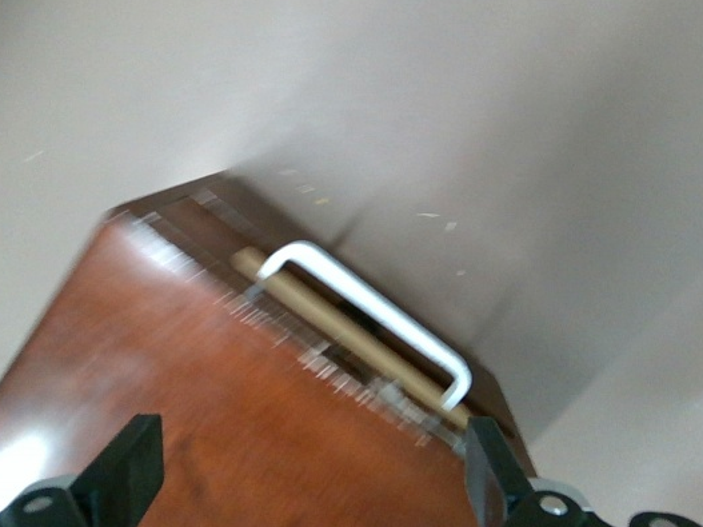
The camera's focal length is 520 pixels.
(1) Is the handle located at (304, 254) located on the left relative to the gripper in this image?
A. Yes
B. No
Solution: A
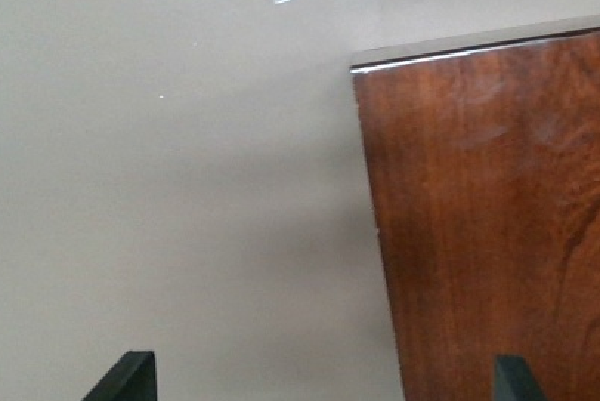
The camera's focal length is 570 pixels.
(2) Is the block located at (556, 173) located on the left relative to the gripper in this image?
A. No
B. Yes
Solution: A
